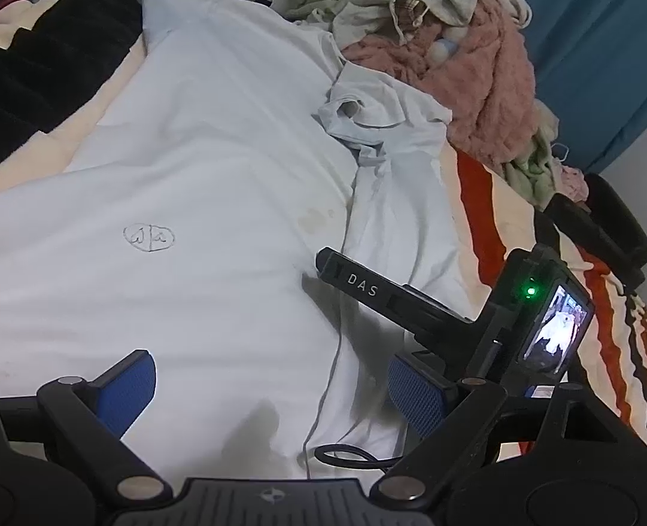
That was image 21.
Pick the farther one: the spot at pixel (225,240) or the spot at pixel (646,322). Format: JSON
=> {"answer": "spot at pixel (646,322)"}
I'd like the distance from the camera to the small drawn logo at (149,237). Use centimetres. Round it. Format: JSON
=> {"answer_cm": 24}
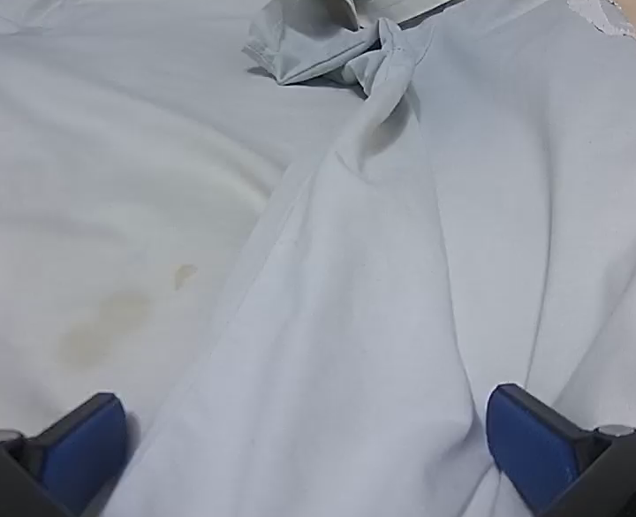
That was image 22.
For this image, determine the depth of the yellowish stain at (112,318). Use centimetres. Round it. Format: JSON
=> {"answer_cm": 18}
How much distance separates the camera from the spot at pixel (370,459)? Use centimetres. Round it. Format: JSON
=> {"answer_cm": 13}
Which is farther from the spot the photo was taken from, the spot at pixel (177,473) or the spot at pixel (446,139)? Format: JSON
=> {"answer": "spot at pixel (446,139)"}
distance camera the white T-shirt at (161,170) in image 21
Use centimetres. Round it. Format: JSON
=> {"answer_cm": 28}
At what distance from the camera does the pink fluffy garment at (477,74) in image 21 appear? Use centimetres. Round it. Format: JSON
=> {"answer_cm": 110}
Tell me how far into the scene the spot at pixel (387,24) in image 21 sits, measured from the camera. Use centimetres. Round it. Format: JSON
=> {"answer_cm": 113}
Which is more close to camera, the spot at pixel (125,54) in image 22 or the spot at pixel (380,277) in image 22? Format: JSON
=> {"answer": "spot at pixel (380,277) in image 22"}
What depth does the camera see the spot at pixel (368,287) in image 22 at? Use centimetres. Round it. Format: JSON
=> {"answer_cm": 17}
